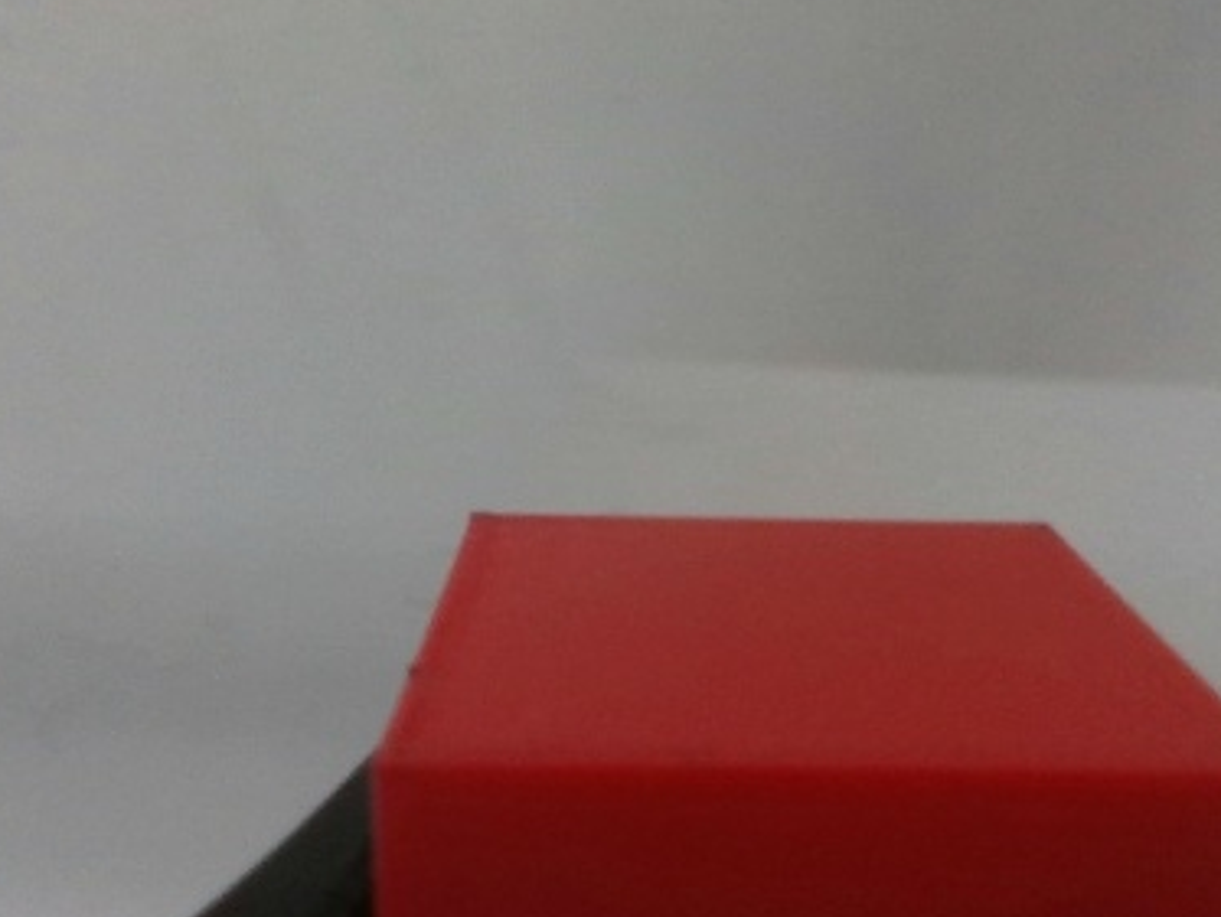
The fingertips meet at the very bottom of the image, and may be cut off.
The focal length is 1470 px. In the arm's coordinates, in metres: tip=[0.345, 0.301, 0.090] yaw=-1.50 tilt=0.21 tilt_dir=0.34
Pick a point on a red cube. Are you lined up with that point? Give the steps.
Red cube: pixel (824, 794)
Spot straight below the gripper: (768, 872)
Error right in the picture ≈ 0.004 m
Error up in the picture ≈ 0.015 m
Picture right, in the arm's axes = (cos(yaw), sin(yaw)) = (cos(-1.50), sin(-1.50)) = (0.071, -0.997)
Picture up, in the arm's axes = (-sin(yaw), cos(yaw)) = (0.997, 0.071)
Move = error right × picture right + error up × picture up = 0.004 × (0.071, -0.997) + 0.015 × (0.997, 0.071) = (0.015, -0.003) m
New position = tip + move = (0.345, 0.301) + (0.015, -0.003) = (0.360, 0.298) m
Length of the move = √(0.015² + (-0.003)²) = 0.015 m
Lined up (within 0.02 m)? 0.015 < 0.02, so yes
